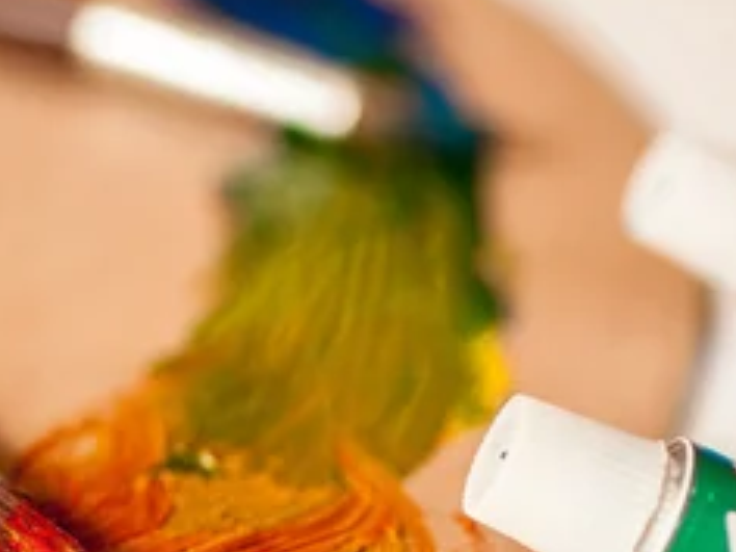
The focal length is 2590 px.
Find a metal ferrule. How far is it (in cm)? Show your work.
Pixel: (219, 70)
Edge pixels: (73, 26), (369, 110)
Apparent size = √((369 − 73)² + (110 − 26)²) = 308 px
Physical size ≈ 3.3 cm
Distance = focal length × physical size / apparent size = 2590 × 3.3 / 308 = 27.8 cm
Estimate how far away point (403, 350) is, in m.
0.254
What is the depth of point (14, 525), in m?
0.230
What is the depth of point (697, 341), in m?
0.255
